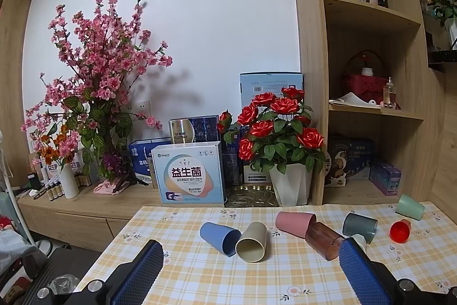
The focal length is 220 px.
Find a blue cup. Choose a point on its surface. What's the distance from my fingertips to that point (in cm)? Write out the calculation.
Where the fingertips would meet: pixel (248, 234), depth ≈ 13.1 cm
Blue cup: pixel (220, 236), depth ≈ 52.7 cm
Forward = object depth - fingertip depth = 52.7 - 13.1 = 39.6 cm
Right of the fingertips ≈ -7.2 cm
Down from the fingertips ≈ 11.3 cm
Total distance = √(forward² + right² + down²) = √(39.6² + (-7.2)² + 11.3²) = 41.8 cm
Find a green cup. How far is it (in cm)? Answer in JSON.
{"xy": [408, 206], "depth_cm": 61.9}
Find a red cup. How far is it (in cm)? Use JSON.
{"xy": [400, 230], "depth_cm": 53.2}
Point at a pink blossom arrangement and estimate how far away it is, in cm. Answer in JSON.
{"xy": [110, 60], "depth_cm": 69.1}
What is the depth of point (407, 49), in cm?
60.0
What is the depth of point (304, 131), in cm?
62.8
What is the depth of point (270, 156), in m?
0.620
